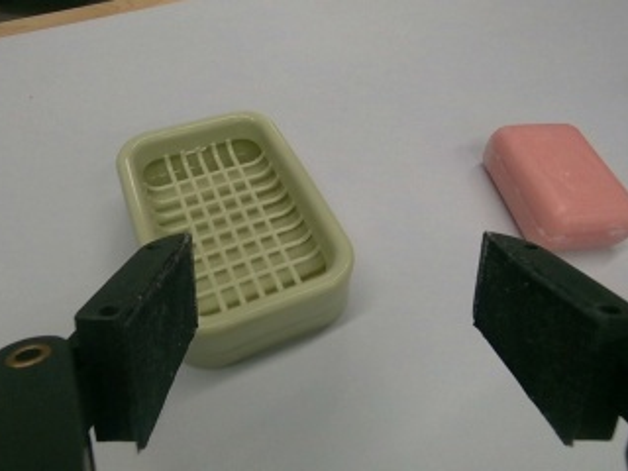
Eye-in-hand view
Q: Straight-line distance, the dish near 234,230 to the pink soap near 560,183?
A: 6.7 inches
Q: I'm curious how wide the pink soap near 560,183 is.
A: 3.3 inches
